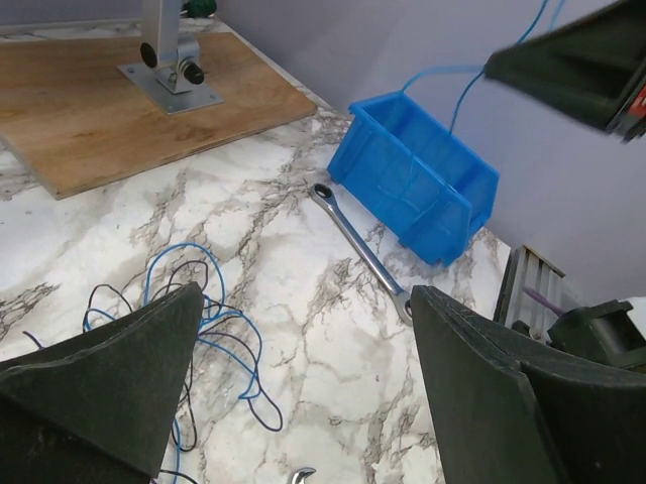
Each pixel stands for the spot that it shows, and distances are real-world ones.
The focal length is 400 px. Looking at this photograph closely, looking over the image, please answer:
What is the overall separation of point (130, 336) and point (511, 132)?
0.68 meters

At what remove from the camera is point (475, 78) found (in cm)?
61.3

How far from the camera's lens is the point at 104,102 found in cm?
45.5

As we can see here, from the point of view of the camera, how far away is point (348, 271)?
48.1 cm

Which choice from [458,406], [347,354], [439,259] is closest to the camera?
[458,406]

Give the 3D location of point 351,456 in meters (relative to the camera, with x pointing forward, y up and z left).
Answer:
(0.342, -0.182, -0.023)

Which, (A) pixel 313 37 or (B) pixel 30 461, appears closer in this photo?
(B) pixel 30 461

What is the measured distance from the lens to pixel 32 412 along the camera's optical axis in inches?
2.38

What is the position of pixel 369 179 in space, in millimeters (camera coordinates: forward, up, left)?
(554, 94, -62)

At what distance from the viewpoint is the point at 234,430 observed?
313mm

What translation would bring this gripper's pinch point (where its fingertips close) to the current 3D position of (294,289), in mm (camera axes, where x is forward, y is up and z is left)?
(278, -28, 28)

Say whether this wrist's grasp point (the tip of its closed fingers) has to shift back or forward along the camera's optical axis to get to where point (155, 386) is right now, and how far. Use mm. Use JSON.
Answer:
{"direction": "back", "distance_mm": 43}

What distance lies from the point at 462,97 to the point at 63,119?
56.3 cm

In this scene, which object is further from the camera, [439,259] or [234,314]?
[439,259]

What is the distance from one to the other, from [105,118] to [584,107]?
456mm

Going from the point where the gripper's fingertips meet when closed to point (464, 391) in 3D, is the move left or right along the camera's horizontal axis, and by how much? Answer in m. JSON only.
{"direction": "right", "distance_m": 0.040}

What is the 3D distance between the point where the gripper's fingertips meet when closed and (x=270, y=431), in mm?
224

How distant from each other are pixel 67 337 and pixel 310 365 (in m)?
0.20

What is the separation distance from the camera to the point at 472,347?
92 mm

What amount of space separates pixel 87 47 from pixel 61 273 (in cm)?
34.0

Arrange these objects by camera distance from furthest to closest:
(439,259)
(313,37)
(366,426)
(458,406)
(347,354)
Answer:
(313,37) > (439,259) > (347,354) > (366,426) > (458,406)

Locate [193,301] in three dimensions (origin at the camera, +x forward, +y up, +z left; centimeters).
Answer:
(13.7, -1.9, 4.6)

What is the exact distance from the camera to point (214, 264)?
40.1 centimetres

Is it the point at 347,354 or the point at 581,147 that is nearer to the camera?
the point at 347,354

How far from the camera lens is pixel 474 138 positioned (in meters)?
0.67

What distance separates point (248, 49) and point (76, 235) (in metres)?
0.49

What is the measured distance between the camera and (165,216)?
0.41m
